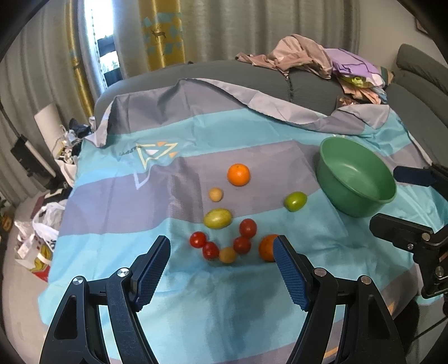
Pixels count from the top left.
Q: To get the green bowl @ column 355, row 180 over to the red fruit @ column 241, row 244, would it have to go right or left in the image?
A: left
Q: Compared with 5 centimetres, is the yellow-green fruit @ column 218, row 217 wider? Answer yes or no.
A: no
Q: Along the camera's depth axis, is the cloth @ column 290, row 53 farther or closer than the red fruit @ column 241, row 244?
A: farther
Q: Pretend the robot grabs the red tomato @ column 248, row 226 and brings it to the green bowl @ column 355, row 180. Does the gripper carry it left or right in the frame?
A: right
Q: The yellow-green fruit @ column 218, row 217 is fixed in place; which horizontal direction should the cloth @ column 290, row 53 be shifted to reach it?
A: left
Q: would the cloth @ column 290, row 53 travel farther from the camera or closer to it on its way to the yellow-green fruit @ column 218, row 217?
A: closer
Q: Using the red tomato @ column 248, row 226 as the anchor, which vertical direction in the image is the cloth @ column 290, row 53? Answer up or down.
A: up
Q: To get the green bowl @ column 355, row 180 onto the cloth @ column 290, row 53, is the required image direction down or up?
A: up
